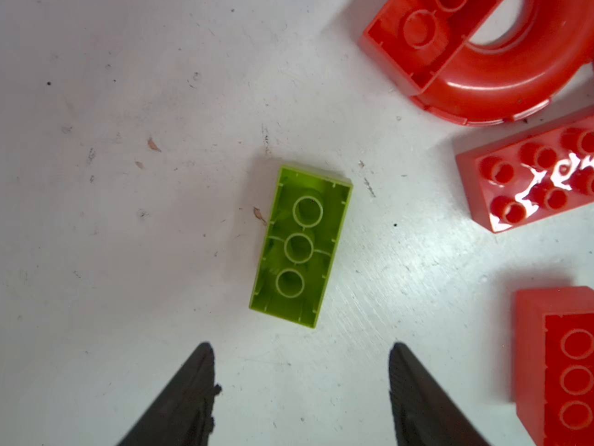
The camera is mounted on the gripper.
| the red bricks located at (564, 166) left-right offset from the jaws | Right 10.5 centimetres |
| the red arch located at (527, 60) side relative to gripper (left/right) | Right |
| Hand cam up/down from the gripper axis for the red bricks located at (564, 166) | Up |
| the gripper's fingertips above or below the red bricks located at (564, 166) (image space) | Below |
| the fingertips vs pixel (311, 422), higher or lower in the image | Higher |
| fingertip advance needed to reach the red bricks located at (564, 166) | 4.8 centimetres |
